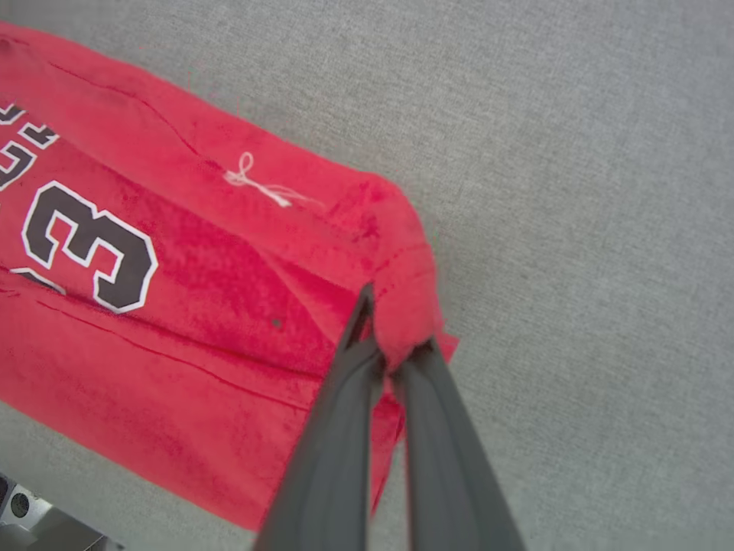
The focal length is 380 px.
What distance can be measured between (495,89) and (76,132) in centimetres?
21.9

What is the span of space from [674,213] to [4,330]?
35.6 centimetres

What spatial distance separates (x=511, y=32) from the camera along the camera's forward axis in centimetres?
19.4

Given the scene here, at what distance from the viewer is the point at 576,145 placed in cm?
18.5

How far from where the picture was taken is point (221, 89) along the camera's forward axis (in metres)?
0.20

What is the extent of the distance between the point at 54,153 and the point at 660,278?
1.058ft

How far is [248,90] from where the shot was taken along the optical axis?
0.647ft

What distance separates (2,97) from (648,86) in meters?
0.35

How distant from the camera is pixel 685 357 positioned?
0.576ft

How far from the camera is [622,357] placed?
17.7 centimetres

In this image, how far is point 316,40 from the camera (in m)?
0.20

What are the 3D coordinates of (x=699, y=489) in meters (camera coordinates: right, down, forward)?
(0.165, 0.107, 0.173)

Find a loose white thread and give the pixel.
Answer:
(258, 184)

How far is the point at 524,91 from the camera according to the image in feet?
0.62

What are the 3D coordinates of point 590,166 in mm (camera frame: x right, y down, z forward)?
(113, -55, 184)
